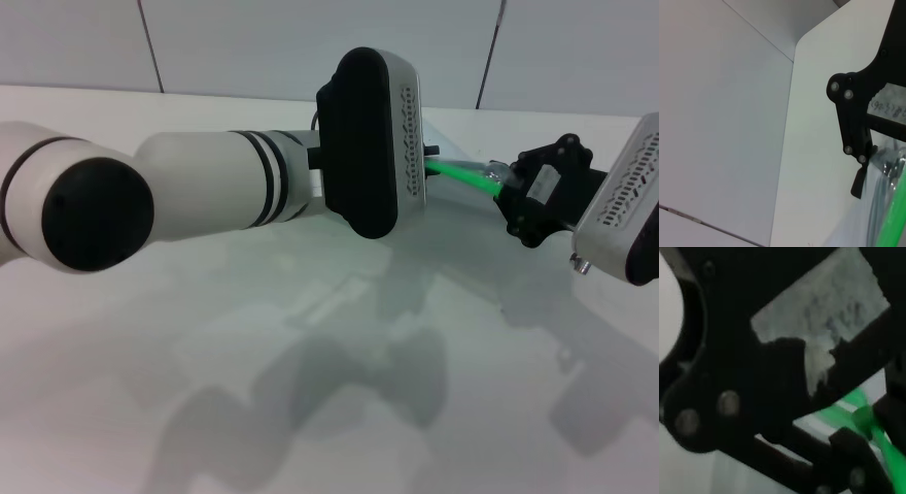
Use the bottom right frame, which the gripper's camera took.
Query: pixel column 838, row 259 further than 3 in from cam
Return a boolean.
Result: true
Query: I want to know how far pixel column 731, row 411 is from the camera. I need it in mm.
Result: 158
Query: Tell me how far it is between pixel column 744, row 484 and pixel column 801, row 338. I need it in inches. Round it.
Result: 9
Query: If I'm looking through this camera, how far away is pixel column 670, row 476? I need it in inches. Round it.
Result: 14
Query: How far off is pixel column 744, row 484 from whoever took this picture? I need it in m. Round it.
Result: 0.38
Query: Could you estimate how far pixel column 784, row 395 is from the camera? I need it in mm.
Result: 161
